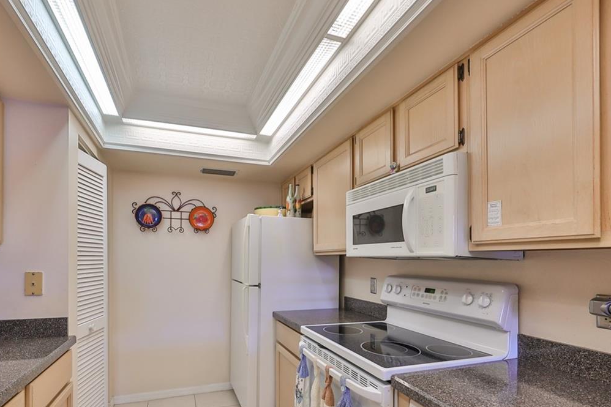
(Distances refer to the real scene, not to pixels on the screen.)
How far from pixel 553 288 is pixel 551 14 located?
96 centimetres

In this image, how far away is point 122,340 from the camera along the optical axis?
8.54 ft

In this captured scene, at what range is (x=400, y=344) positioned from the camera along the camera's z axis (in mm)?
1592

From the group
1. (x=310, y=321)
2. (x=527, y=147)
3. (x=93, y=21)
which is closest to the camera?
(x=527, y=147)

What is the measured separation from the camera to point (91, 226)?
6.27 ft

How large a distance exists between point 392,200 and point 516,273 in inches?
24.5

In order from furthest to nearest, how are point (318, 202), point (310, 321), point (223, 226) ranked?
point (223, 226) > point (318, 202) > point (310, 321)

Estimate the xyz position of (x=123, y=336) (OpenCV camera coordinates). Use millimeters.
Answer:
(-1632, 1202, 2615)

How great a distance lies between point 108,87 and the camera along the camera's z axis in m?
1.89

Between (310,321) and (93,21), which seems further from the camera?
(310,321)

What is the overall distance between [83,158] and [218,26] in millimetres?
1066

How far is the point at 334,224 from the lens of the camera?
7.64 ft

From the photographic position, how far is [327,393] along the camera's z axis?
1.40 meters

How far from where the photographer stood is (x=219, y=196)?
10.3 feet

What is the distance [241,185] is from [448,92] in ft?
7.03

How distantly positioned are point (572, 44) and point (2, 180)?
7.75ft

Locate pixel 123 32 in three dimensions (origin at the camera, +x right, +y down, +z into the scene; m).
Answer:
(-0.89, -0.80, 1.61)

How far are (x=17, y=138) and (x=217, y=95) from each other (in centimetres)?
116

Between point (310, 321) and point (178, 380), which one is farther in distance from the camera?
point (178, 380)

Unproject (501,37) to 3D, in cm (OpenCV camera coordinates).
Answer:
(69, -58, 135)

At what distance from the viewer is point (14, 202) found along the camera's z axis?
1526mm

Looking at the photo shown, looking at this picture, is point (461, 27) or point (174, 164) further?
point (174, 164)

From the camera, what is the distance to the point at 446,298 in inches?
65.3
